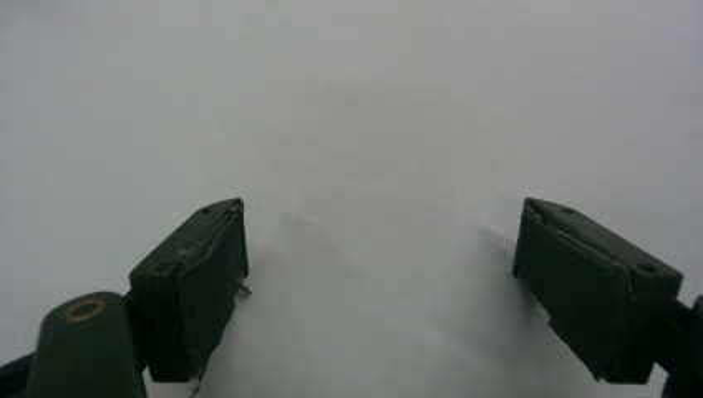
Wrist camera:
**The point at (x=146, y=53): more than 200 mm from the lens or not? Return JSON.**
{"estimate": false}

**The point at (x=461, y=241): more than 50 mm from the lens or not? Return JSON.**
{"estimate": true}

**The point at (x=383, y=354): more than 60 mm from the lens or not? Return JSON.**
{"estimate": true}

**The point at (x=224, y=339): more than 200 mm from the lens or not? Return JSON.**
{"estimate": false}

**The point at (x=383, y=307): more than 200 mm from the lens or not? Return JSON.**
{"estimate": false}

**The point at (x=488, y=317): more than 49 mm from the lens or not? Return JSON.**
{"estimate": true}

